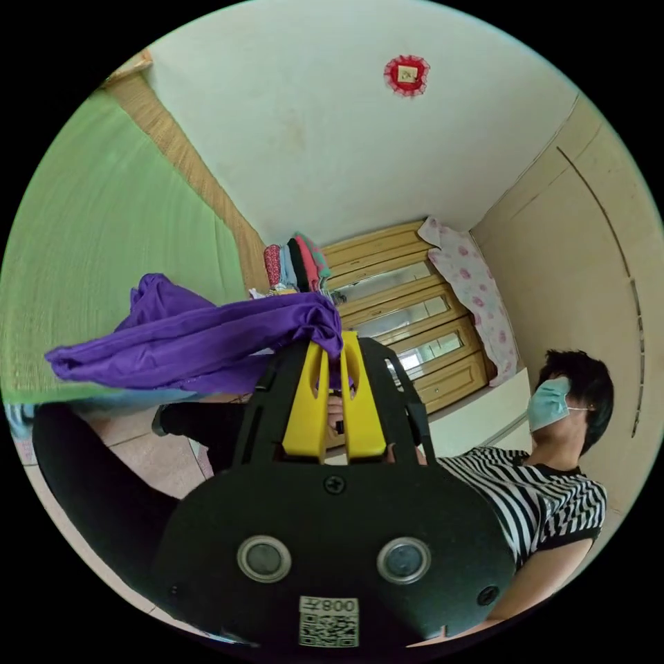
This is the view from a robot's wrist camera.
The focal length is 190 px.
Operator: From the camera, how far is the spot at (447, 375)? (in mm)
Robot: Approximately 1784 mm
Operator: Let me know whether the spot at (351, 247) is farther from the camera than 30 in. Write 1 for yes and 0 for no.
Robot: 1
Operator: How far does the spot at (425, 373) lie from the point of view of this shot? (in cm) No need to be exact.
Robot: Approximately 181 cm
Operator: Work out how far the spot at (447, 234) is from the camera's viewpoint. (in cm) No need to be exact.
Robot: Approximately 188 cm
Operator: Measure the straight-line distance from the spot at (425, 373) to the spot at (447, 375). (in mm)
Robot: Approximately 248 mm
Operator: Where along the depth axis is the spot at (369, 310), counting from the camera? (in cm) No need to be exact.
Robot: Approximately 188 cm
